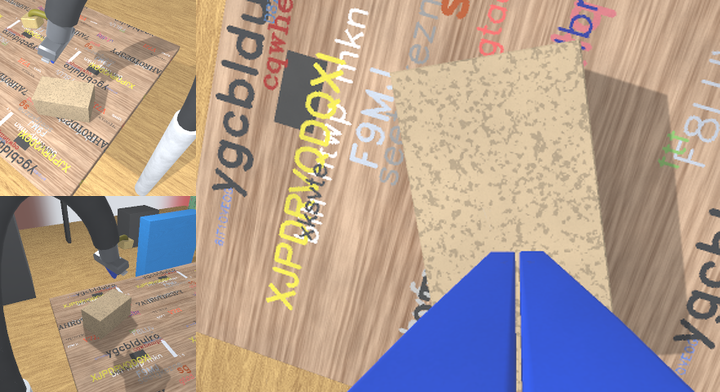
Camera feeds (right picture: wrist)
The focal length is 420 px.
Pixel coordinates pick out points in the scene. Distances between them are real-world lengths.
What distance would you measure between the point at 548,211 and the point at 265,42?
0.235 m

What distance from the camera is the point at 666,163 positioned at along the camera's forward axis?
0.848 ft

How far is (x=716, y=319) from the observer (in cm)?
26.8

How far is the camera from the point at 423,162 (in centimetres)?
20.5

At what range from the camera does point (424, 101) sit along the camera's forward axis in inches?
7.88

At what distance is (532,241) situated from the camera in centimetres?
20.0

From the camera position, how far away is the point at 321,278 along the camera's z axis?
32.8 centimetres

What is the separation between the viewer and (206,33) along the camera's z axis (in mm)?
1282

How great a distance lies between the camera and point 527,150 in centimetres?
19.3

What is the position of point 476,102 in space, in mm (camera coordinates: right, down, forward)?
(9, -44, 195)

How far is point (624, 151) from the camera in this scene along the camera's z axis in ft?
0.863

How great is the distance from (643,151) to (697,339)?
0.135 metres

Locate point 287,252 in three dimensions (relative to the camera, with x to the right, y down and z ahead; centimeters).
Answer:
(-12.5, 4.2, 33.1)

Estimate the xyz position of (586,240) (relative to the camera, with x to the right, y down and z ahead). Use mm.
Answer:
(61, 21, 194)
